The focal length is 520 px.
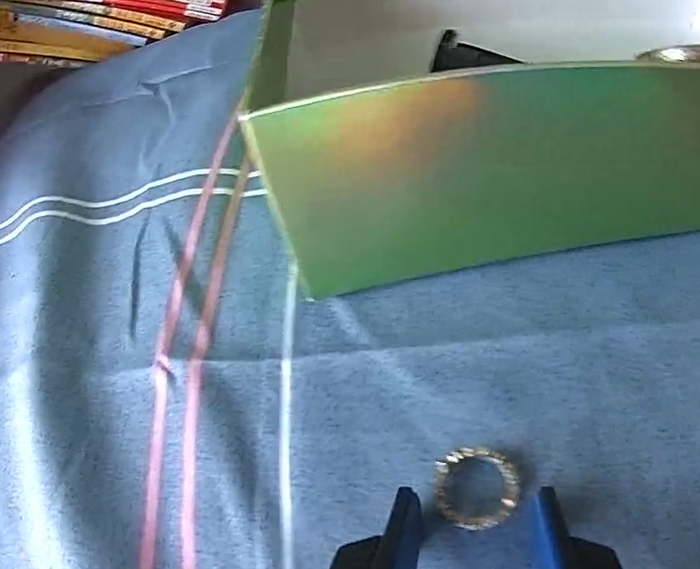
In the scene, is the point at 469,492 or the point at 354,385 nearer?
the point at 469,492

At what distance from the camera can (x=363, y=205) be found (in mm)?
139

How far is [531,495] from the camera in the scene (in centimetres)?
11.7

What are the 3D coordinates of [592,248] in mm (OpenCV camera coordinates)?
(82, -14, 163)

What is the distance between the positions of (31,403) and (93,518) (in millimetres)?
60

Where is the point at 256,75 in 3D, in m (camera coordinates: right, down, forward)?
(-0.028, -0.057, 0.131)

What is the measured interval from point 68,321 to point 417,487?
0.517 ft

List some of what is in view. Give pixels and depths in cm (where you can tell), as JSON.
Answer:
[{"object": "blue striped cloth", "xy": [54, 376], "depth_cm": 17.4}, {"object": "sparkly beaded bracelet", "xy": [477, 487]}, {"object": "green box", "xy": [590, 168], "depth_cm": 13.4}]

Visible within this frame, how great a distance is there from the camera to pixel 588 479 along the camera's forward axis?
11.6 centimetres

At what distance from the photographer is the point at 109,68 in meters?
0.360

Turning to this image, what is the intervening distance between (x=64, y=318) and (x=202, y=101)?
0.493 ft

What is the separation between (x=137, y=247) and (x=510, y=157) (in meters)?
0.158

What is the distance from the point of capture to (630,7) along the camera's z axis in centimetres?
27.1

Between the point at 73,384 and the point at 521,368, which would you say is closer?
the point at 521,368

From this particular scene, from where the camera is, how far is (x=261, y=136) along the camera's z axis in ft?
0.390

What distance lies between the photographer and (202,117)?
10.60 inches

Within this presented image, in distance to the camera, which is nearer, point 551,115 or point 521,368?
point 551,115

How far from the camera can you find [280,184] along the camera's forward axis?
5.15 inches
